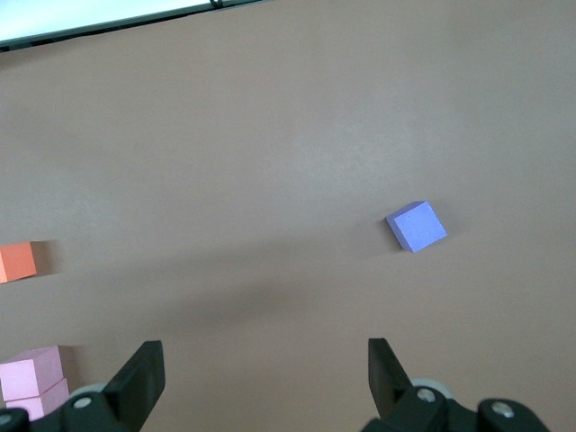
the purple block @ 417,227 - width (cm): 6.6
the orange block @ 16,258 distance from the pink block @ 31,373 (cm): 18.7
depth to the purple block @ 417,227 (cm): 53.1
